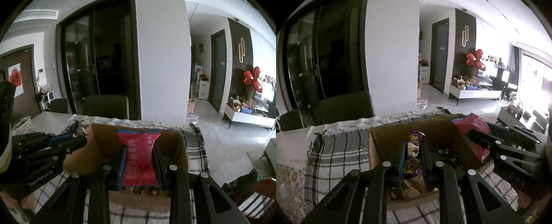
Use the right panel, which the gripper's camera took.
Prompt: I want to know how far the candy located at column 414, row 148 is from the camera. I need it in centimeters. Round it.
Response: 11 cm, roughly.

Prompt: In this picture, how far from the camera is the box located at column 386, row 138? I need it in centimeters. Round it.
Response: The box located at column 386, row 138 sits about 22 cm away.

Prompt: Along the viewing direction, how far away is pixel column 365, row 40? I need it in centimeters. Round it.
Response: Depth: 81 cm.

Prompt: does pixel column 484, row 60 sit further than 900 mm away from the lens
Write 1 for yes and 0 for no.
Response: 1

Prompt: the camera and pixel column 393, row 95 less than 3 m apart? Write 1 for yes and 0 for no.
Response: 1

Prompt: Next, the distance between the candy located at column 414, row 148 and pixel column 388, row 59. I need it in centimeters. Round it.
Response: My estimate is 116 cm.

